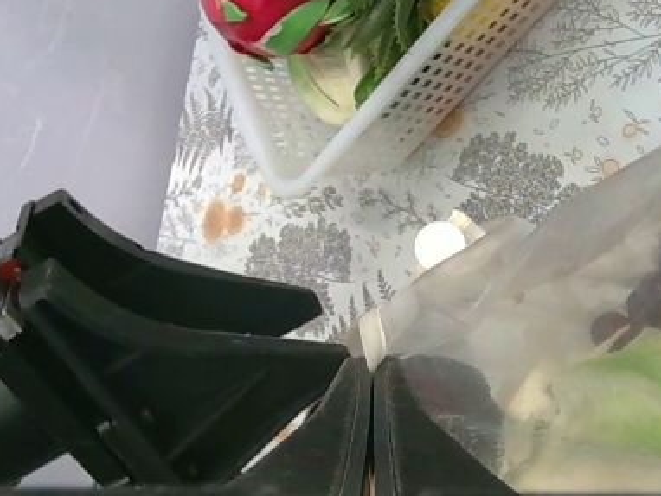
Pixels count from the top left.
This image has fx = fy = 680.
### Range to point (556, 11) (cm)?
Roughly 45.0 cm.

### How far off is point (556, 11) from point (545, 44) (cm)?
roughly 2.2 cm

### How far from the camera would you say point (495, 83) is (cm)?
About 48.0 cm.

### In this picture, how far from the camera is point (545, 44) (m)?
Looks like 0.453 m.

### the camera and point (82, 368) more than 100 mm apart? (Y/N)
Y

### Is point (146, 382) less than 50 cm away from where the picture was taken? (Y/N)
Y

